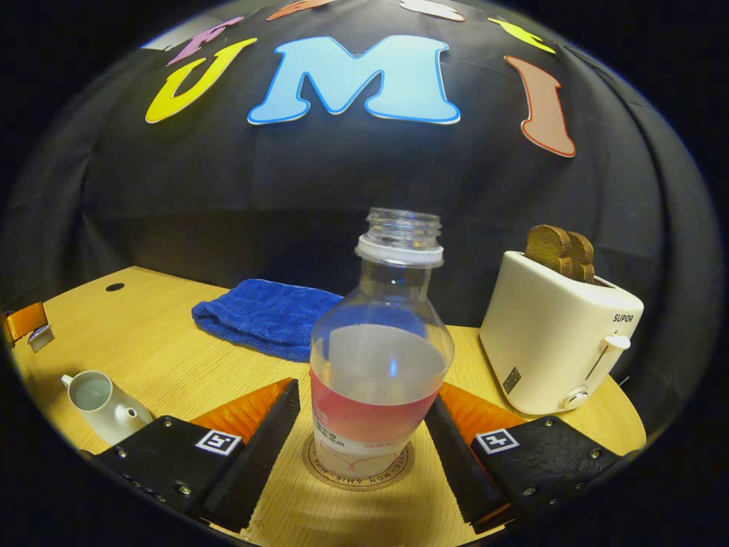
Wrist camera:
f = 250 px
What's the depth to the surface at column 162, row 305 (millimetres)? The surface at column 162, row 305 sits about 350 millimetres away.
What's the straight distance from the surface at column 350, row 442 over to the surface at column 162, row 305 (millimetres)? That's roughly 465 millimetres.
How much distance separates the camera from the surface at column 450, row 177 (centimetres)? About 31.6 centimetres.
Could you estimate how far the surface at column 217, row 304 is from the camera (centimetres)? It's roughly 30.8 centimetres from the lens.
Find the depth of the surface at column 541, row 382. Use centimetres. 16.2 centimetres, roughly.
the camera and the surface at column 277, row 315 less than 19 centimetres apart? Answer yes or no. no
